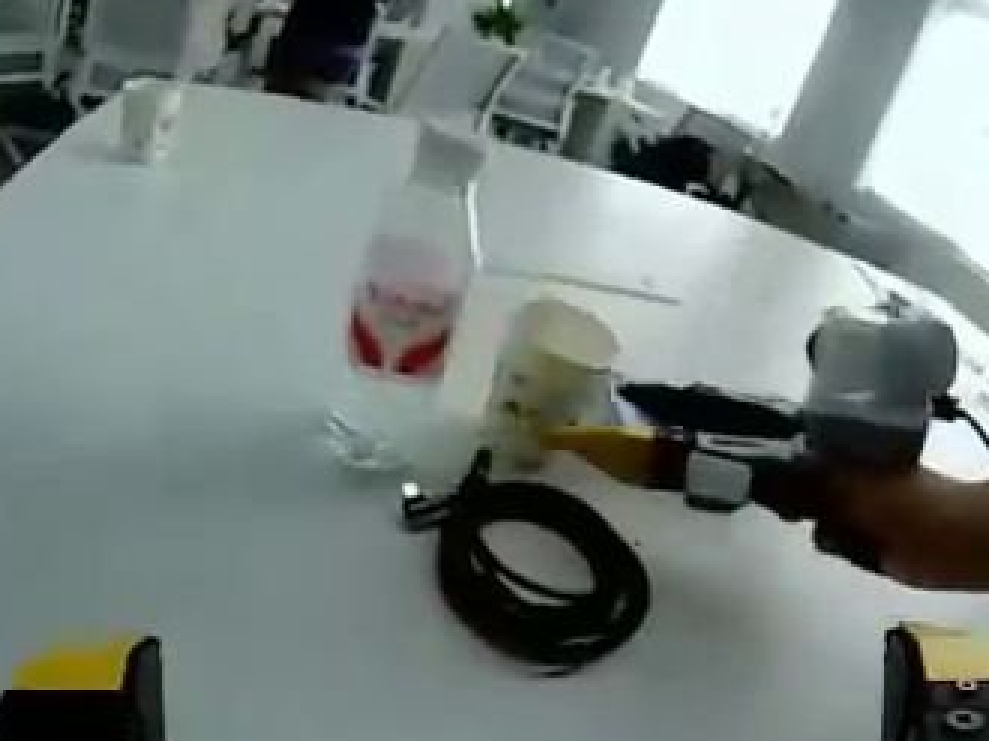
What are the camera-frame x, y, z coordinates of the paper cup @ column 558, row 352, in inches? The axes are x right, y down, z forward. (1.3, -0.5, 14.3)
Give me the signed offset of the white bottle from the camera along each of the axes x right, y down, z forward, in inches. (-1.4, -2.0, 10.8)
